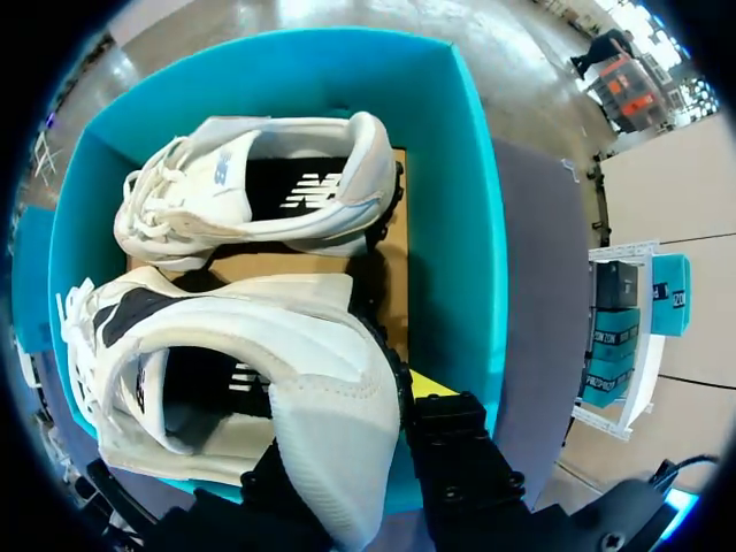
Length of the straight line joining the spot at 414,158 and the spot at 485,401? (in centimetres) The 3D distance between the spot at 414,158 and the spot at 485,401 comes to 20.1 cm.
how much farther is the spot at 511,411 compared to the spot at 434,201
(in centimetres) The spot at 511,411 is more remote from the camera than the spot at 434,201 by 9.3 cm.
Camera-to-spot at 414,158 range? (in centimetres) The camera is separated from the spot at 414,158 by 20.1 cm.
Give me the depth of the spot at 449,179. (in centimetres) From the viewpoint of this photo, the spot at 449,179 is 13.8 cm away.
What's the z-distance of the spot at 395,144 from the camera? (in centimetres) The z-distance from the camera to the spot at 395,144 is 22.3 cm.
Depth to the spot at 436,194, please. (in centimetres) Along the camera's viewing axis, the spot at 436,194 is 16.1 cm out.
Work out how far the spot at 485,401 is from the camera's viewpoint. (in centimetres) From the look of it, the spot at 485,401 is 10.1 cm from the camera.
